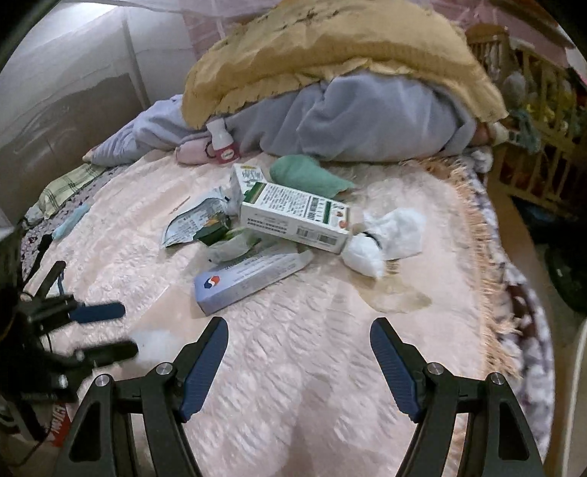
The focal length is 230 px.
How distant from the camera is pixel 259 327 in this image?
0.611 feet

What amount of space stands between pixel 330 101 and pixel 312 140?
0.063m

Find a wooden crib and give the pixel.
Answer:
(541, 105)

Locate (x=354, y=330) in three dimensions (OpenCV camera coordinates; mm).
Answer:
(46, 68, 163)

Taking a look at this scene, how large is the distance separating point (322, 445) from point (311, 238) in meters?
0.173

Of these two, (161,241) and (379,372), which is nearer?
(379,372)

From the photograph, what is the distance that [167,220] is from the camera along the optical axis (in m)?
0.384

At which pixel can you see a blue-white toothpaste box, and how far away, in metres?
(247,279), 0.212 metres

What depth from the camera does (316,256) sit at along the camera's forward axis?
236mm

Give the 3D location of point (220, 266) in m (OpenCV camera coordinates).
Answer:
(-0.077, 0.029, 0.237)

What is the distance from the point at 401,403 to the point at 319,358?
9.2cm

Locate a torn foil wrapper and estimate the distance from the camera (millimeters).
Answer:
[190,226], 318 millimeters

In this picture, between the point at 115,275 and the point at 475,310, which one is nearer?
the point at 475,310

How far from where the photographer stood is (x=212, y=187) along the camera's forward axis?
1.390 feet

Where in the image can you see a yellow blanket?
(331, 48)

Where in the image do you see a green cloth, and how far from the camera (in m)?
(308, 172), 0.298 m

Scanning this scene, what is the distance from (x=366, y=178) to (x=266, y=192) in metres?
0.159

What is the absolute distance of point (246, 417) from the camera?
4.81 inches

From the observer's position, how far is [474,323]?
13.2 cm

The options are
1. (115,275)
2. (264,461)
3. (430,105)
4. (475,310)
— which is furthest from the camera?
(115,275)

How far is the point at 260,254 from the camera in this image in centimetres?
23.5

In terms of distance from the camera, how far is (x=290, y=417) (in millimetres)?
119
